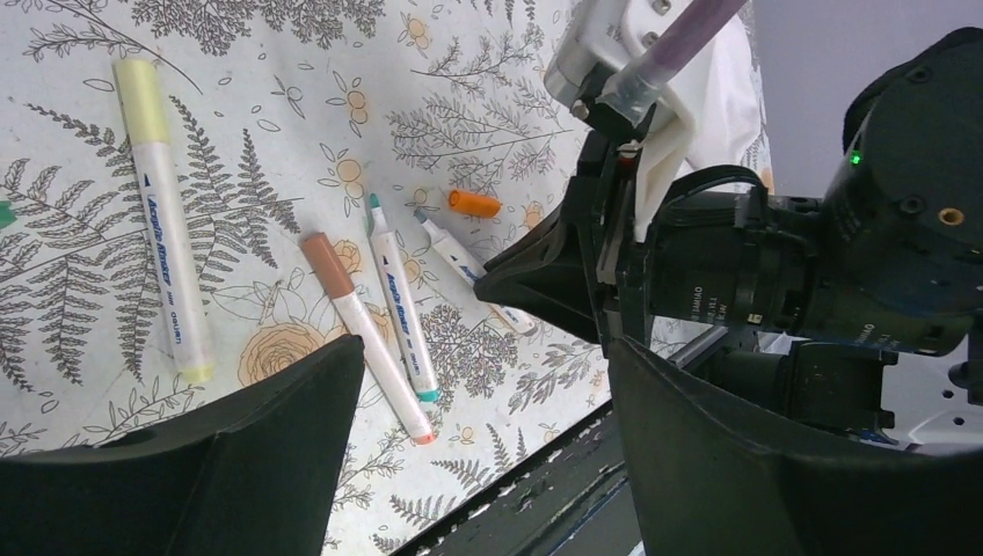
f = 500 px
With the camera turning rightward, would whatever is at the centre of the current view leave the shot earlier or later than the white pen at [138, 87]?
later
Sweeping your eyes across the image from right to left, which do you reach first, the orange cap at [468, 203] or the white pen at [138, 87]?
the orange cap
An arrow in the image starts at the brown cap at [315, 246] and ends at the orange cap at [468, 203]. Ignoring vertical movement, which way does it point, left or right?
right
If someone denied that the white pen at [138, 87] is nearer the camera than the orange cap at [468, 203], would they be right or wrong?
wrong
With a dark bar growing down from the image's top, would the white pen at [138, 87] stay uncovered longer than the orange cap at [468, 203]?
no
